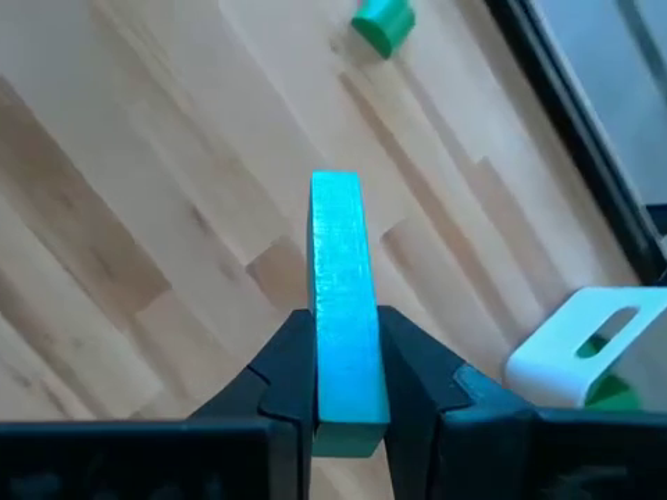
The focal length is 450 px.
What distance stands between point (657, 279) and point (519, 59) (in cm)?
23.4

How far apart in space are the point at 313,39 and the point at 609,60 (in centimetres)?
169.5

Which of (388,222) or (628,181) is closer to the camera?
(388,222)

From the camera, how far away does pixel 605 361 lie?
314mm

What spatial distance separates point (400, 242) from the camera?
0.346 m

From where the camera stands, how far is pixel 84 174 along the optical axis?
10.50 inches

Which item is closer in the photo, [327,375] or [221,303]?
[327,375]

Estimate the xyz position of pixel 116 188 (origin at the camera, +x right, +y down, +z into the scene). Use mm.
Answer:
(-137, -39, 273)

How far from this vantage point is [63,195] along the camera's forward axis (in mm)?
263

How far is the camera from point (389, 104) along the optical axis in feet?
1.111

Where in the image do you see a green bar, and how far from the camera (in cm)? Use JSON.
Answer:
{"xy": [348, 290], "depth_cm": 10.3}

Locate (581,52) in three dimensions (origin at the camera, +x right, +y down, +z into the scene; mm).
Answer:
(830, -666, 1569)

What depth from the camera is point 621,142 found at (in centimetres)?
165.3

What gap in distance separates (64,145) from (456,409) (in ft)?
0.927

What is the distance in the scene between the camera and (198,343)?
295mm

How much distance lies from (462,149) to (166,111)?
0.223 metres

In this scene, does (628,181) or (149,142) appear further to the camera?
(628,181)

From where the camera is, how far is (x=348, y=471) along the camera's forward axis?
13.28 inches
